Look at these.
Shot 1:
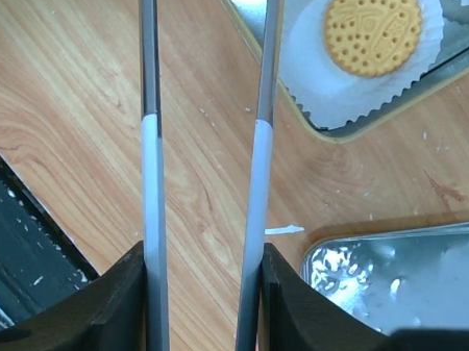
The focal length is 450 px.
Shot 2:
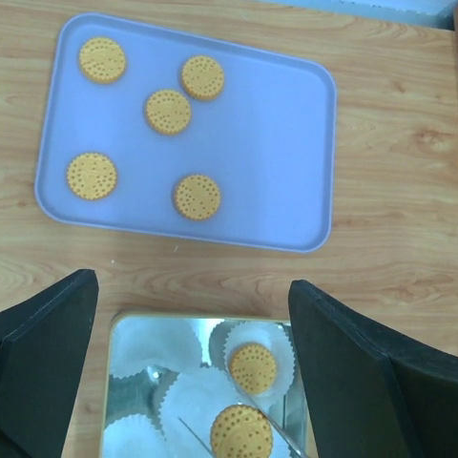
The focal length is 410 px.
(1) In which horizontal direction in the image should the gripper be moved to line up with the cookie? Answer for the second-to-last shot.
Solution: right
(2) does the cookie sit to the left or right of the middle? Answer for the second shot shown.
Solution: left
